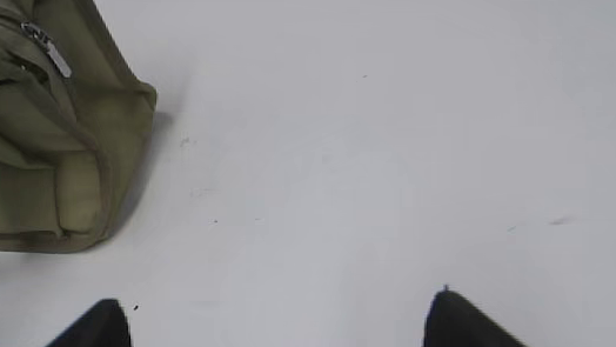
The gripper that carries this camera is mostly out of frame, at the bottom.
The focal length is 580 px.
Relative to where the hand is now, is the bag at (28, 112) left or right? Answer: For the bag at (28, 112), it's left.
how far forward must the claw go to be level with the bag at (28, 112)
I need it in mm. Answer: Looks like 228 millimeters.
